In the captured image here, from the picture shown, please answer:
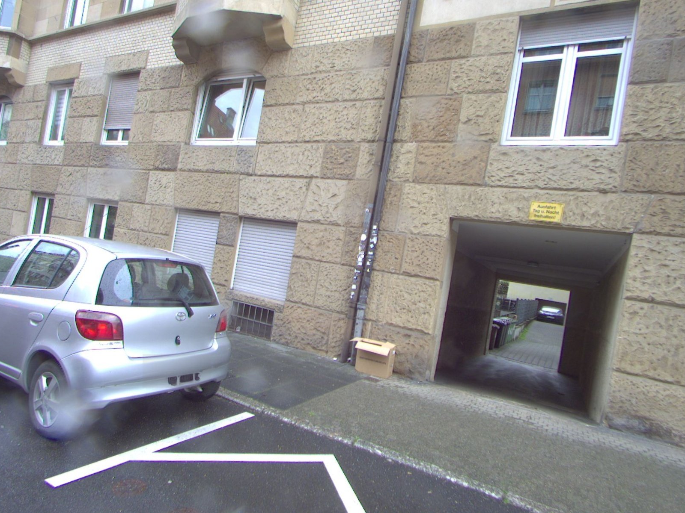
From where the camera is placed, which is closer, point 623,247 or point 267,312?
point 623,247

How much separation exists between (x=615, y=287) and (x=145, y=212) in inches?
364

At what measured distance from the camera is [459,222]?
6.77 meters

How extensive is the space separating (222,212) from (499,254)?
6403mm

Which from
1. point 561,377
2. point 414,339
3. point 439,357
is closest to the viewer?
point 414,339

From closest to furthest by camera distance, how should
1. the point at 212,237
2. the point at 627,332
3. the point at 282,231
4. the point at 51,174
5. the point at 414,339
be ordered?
the point at 627,332, the point at 414,339, the point at 282,231, the point at 212,237, the point at 51,174

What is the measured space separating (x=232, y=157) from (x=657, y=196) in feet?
22.5

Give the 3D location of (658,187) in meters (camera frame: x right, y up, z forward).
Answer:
(3.72, 0.78, 5.22)

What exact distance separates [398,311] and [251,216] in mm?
3397

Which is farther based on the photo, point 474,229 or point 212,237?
point 212,237

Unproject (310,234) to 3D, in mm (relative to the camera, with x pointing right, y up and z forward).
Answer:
(-574, 359, 7369)

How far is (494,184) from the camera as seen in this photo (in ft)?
19.9

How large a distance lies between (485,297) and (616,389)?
26.8 feet

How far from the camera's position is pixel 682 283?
5.01 m

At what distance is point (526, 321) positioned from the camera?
26755mm

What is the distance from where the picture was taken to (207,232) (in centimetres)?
872

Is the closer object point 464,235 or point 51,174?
point 464,235

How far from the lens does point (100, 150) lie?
1059 cm

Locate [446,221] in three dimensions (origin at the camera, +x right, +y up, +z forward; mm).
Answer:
(1520, 493, 6332)

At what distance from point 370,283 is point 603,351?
12.5ft

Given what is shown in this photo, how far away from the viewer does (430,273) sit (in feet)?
20.7

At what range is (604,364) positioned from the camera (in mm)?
6461

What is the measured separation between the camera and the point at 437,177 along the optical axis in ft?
21.2
